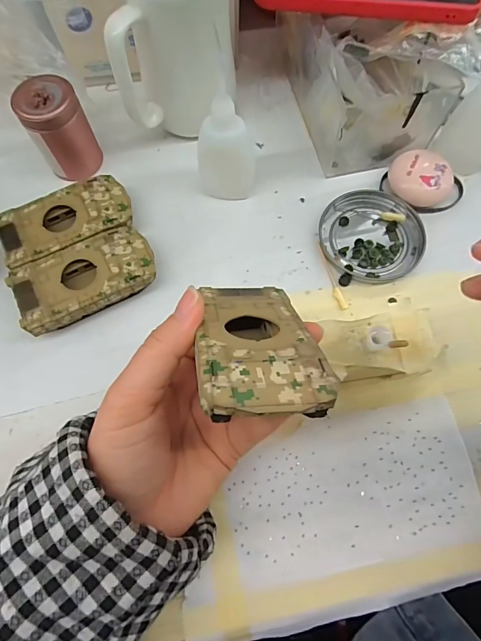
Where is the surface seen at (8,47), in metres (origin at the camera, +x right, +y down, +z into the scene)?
(-0.187, -0.219, 0.318)

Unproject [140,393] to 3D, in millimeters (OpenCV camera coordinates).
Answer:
(-42, 31, 166)

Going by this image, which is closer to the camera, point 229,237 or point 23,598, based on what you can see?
point 23,598

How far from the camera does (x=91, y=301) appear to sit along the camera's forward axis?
0.889ft

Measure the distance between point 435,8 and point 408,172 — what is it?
115 mm

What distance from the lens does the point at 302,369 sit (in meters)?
0.150

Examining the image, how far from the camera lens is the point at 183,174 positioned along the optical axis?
34.0cm

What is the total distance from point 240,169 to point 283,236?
0.201ft

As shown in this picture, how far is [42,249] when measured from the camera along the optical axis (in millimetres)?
286

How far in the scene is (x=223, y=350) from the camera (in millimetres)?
156

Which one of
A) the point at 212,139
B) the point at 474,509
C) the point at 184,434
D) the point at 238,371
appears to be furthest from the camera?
the point at 212,139

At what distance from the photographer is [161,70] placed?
0.298 m

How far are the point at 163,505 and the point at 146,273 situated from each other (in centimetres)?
15.7

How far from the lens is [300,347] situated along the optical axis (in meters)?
0.160

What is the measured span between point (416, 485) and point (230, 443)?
0.130m

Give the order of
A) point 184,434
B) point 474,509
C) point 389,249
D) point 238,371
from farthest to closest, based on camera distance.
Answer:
1. point 389,249
2. point 474,509
3. point 184,434
4. point 238,371

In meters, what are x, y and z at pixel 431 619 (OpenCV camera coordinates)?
(0.175, 0.275, 0.363)

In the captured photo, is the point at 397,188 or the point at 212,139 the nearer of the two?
the point at 212,139

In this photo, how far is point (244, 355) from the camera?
0.502 ft

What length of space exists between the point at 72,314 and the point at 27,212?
0.304ft

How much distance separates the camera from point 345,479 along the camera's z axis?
25.0 centimetres

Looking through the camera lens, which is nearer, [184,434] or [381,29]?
[184,434]

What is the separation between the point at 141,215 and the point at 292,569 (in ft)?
0.894
